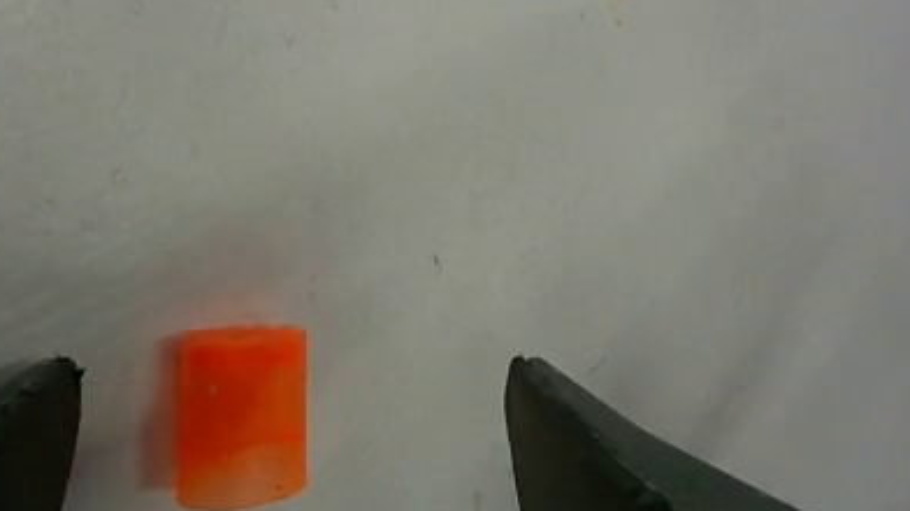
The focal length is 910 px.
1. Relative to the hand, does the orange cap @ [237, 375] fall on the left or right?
left
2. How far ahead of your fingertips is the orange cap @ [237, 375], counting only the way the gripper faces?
0.8 cm
